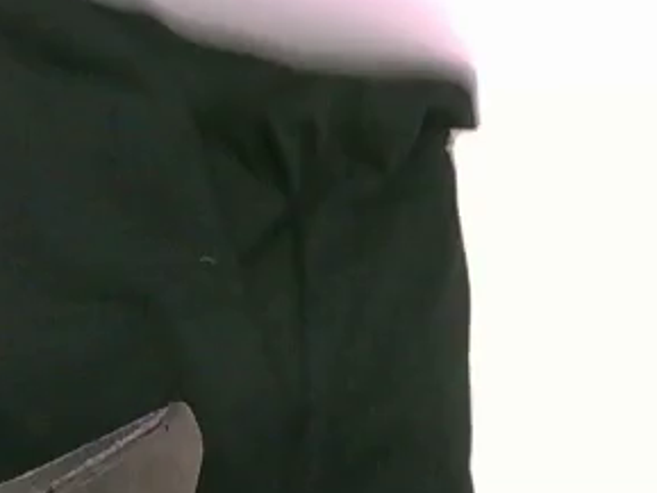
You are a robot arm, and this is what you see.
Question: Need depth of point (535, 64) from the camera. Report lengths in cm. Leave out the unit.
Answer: 42.5

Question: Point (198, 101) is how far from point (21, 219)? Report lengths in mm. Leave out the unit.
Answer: 91

